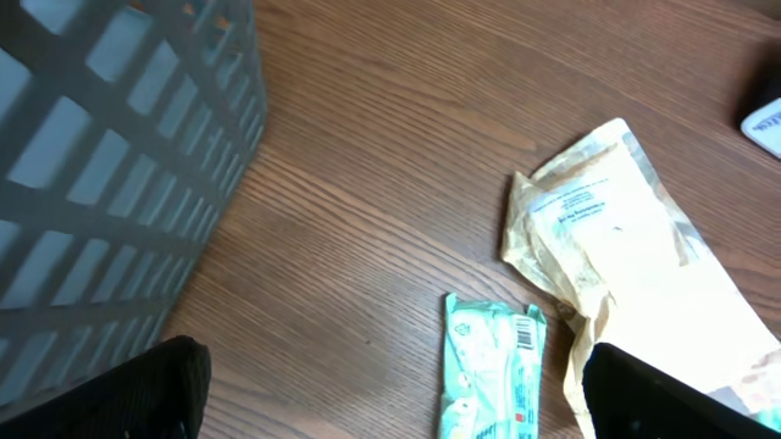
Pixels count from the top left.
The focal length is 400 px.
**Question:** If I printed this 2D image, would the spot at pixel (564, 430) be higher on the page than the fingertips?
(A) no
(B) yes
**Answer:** (A)

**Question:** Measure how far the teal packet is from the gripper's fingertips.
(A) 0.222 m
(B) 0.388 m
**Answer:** (A)

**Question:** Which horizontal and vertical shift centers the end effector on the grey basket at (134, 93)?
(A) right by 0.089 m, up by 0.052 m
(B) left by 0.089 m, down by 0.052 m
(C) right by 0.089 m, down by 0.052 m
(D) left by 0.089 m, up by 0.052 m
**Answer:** (D)

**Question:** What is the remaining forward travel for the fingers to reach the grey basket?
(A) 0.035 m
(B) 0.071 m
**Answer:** (B)

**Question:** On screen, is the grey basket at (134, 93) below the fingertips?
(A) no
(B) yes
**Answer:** (A)

